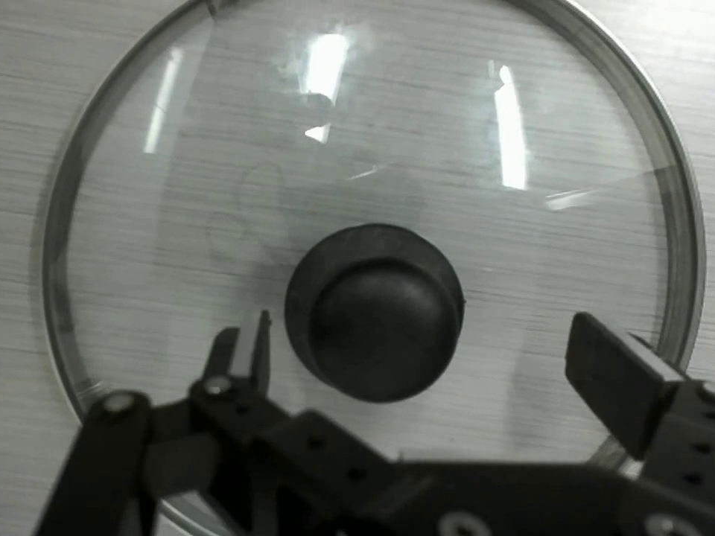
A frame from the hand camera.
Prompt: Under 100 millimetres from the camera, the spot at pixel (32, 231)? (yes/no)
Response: No

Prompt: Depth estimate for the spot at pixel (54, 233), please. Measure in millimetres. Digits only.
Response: 207

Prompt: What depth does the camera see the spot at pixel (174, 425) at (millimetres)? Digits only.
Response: 108

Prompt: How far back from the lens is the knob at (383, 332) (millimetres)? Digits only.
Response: 165

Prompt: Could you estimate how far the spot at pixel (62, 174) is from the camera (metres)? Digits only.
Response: 0.202

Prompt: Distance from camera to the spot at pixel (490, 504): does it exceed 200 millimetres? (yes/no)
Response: No

